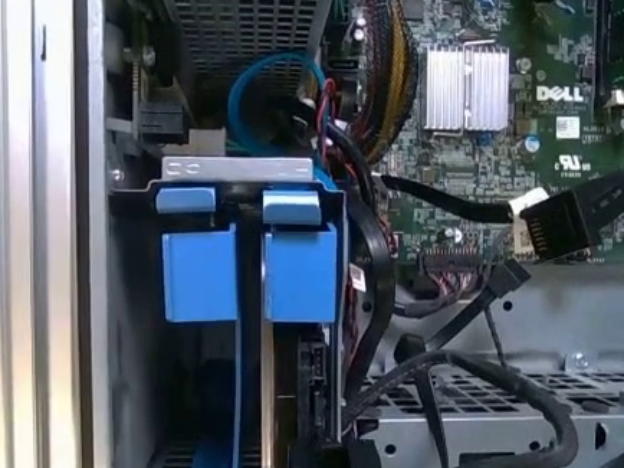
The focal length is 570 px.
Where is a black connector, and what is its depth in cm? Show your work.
Location: (561, 228)
Opposite edges: (531, 238), (587, 215)
Apparent size = sqrt((587 - 531)^2 + (238 - 215)^2) = 61 px
Actual size ≈ 1.5 cm
Distance = focal length * actual size / apparent size = 570 * 1.5 / 61 = 14.0 cm
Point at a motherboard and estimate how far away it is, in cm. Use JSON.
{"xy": [590, 113], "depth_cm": 30.7}
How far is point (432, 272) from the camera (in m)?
0.30
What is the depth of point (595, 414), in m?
0.24
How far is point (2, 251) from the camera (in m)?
0.32
